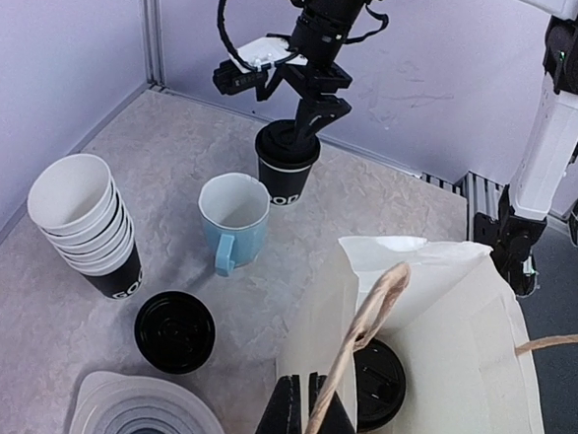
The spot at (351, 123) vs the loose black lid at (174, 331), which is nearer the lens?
The loose black lid at (174, 331)

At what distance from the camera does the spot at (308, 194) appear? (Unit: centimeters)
Roughly 56.1cm

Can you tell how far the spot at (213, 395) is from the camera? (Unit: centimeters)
Roughly 36.1cm

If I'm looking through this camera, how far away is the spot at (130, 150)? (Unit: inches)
Roughly 22.6in

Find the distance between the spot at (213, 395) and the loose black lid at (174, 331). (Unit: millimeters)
Roughly 86mm

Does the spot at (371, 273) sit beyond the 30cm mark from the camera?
No

